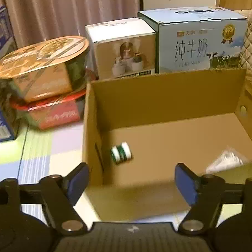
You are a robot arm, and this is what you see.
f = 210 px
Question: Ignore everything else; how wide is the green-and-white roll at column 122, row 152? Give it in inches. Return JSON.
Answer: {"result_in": 1.5}

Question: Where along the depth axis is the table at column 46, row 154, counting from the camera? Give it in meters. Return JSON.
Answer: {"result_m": 0.410}

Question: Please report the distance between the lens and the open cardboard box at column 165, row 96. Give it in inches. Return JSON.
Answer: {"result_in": 16.0}

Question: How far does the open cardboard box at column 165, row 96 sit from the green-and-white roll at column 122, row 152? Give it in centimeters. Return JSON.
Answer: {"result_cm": 14.0}

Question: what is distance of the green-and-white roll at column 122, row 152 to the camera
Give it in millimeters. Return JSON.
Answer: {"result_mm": 389}

